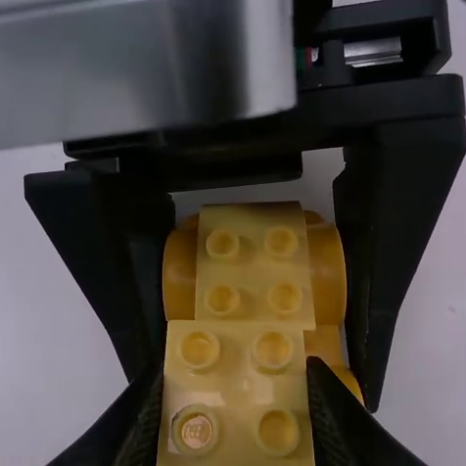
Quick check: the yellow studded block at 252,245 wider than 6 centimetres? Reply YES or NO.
NO
